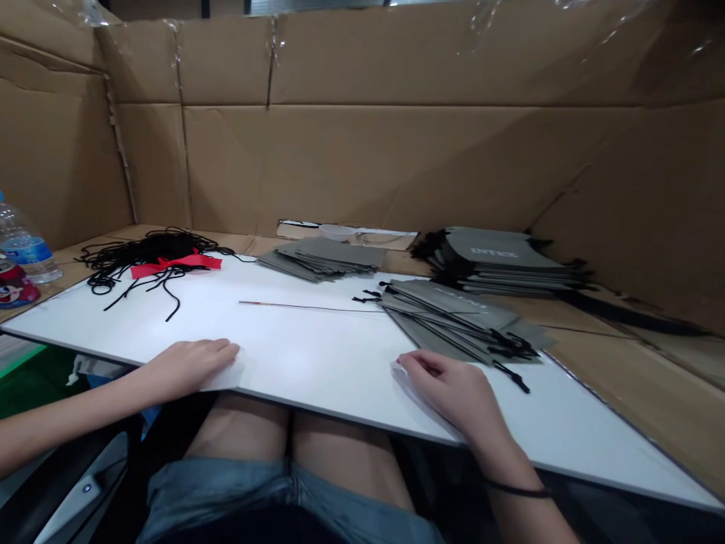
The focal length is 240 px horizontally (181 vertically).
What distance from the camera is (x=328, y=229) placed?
79.4 cm

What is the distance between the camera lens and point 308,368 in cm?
33.0

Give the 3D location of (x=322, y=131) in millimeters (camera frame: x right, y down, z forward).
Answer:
(-87, -447, 592)

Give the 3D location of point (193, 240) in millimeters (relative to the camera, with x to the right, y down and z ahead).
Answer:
(-450, -124, 564)

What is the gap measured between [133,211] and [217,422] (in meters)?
0.81

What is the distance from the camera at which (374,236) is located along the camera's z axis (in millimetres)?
983

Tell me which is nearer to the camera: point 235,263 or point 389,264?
point 235,263

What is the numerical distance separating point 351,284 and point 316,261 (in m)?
0.10

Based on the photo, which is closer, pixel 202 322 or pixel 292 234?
pixel 202 322

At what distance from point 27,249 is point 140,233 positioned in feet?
1.15

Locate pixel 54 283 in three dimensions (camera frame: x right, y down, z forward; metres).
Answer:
(-0.558, 0.031, 0.262)

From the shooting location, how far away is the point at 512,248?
791 mm

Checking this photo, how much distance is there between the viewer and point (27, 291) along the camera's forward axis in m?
0.20

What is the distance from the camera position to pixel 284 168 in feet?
2.03

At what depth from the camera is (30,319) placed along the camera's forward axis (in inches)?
7.55

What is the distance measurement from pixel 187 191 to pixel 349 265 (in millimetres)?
562

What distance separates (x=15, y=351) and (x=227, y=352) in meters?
0.75

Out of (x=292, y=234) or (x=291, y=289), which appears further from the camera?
(x=292, y=234)

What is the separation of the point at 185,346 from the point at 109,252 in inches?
18.39

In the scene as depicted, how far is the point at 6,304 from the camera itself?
179 millimetres

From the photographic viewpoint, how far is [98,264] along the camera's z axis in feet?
1.15
